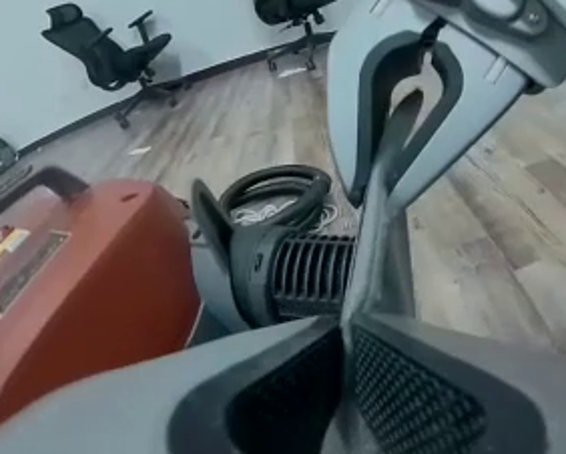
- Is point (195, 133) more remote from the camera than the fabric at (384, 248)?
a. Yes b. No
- a
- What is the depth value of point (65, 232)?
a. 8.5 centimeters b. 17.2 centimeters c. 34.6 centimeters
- b
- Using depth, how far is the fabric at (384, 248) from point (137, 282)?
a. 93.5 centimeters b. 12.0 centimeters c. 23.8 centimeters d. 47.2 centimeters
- b
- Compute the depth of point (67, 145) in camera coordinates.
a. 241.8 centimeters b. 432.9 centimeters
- a
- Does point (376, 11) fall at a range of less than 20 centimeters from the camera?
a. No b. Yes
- b
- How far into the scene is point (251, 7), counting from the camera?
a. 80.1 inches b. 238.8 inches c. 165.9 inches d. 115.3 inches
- a
